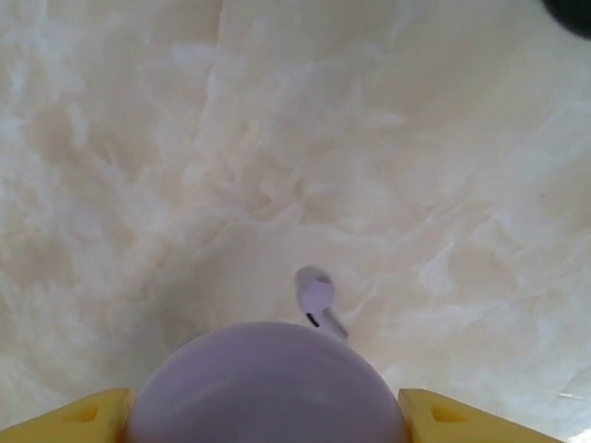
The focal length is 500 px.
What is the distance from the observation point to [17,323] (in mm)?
358

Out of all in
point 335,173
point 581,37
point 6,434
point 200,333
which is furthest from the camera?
point 200,333

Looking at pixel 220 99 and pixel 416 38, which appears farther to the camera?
pixel 220 99

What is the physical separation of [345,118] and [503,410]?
132mm

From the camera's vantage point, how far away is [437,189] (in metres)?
0.19

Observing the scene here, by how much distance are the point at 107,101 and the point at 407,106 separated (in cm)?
15.9

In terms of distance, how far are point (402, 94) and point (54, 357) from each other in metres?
0.30

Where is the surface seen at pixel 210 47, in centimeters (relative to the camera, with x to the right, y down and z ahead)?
(-3.8, -7.8, 22.2)

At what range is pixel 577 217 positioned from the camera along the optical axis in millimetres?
172

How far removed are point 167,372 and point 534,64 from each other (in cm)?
15.4

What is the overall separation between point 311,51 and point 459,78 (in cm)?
5.8

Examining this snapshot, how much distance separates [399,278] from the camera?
20.7cm

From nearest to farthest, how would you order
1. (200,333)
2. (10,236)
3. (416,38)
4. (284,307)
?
(416,38) < (284,307) < (200,333) < (10,236)

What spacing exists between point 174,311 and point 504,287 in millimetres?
171

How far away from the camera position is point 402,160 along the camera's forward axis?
19.5 cm

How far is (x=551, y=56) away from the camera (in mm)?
164

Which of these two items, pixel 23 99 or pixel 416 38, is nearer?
pixel 416 38

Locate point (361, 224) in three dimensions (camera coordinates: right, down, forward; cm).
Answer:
(2.7, 0.1, 20.9)

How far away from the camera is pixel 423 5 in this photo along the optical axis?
0.583 ft

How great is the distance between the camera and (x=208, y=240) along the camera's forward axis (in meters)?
0.25

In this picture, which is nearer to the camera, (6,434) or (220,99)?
(6,434)

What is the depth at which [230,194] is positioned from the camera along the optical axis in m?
0.24

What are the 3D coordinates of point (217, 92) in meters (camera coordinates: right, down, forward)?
(-0.035, -0.059, 0.225)
